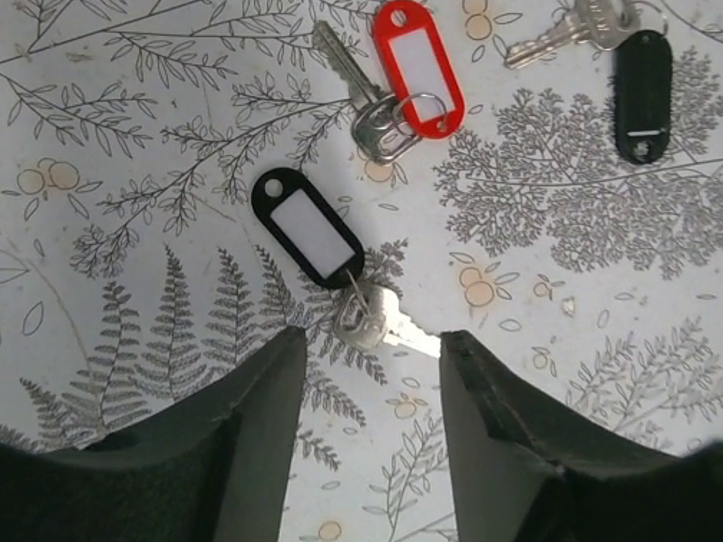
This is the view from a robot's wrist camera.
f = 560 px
Prompt: Range to point <250, 125>? (in centimetres) Reply in plain English.
Response: The depth of point <250, 125> is 19.1 cm.

Prompt: At what distance from the camera does point <65, 194> appear? (in centimetres) Reply in plain English.
Response: Point <65, 194> sits 18.7 cm from the camera.

Prompt: depth from camera for point <699, 188>
(in centimetres) Reply in plain English.
Response: The distance from the camera to point <699, 188> is 21.3 cm.

Prompt: Kindly provide the distance between point <377, 532> and point <250, 125>. (in centimetres) Reply in plain English.
Response: The actual distance between point <377, 532> and point <250, 125> is close to 16.0 cm.

Prompt: Is point <377, 532> at less than 9 cm from the camera? Yes or no?
Response: No

Prompt: What distance separates point <385, 118> from the camera? (in centimetres) Reply in plain English.
Response: Point <385, 118> appears at a camera distance of 19.5 cm.

Prompt: Camera distance of point <180, 85>? (in centimetres) Reply in plain English.
Response: The distance from the camera to point <180, 85> is 18.7 cm.

Prompt: How far back from the lens is point <693, 197>? (in centimetres) Reply in plain English.
Response: The distance between the camera and point <693, 197> comes out to 21.4 cm.

